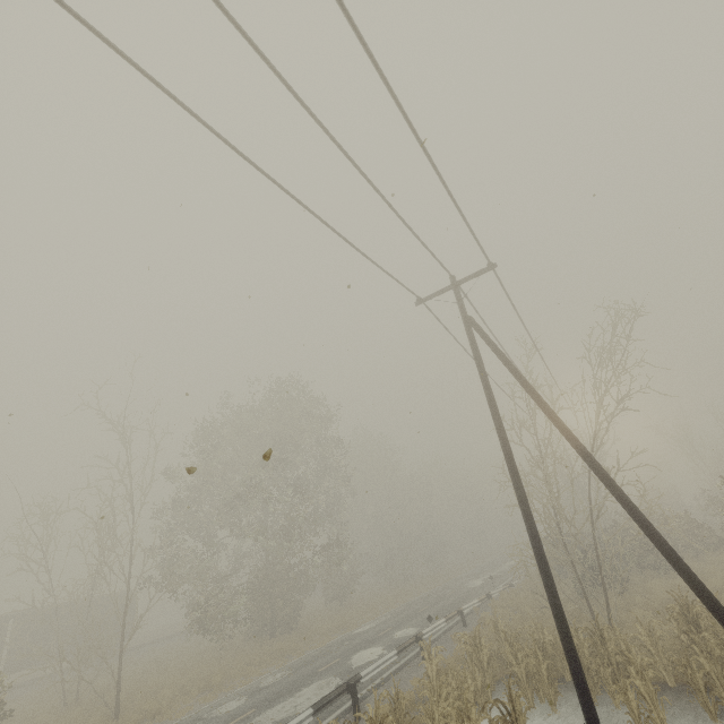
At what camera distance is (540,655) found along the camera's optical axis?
10195 mm

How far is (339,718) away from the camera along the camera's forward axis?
1143 cm

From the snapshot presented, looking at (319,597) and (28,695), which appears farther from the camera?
(319,597)

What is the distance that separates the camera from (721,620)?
6.96m

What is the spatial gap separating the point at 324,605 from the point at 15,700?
2376 centimetres

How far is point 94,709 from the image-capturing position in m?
17.9

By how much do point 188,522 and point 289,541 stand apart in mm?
6984

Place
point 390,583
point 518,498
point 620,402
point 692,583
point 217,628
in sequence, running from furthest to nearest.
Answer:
1. point 390,583
2. point 217,628
3. point 620,402
4. point 518,498
5. point 692,583

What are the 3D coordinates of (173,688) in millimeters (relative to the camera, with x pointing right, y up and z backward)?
(-9553, -16552, -18359)

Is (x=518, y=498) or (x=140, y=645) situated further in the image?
(x=140, y=645)

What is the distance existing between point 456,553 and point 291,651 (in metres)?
33.7

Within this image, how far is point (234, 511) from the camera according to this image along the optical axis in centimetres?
2572

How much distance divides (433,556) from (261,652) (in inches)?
1135

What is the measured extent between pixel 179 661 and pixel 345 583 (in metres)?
14.5

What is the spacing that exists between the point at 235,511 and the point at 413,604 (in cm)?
1488

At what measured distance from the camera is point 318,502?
29375 mm

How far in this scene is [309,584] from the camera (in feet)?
97.9

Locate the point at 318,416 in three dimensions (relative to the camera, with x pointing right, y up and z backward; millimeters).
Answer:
(-3636, -4580, -30219)

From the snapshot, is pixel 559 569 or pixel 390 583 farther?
pixel 390 583

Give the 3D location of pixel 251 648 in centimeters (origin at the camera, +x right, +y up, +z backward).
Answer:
(-766, -1993, -2516)

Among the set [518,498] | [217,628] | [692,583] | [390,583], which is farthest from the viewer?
[390,583]

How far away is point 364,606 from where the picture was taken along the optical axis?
31.1m
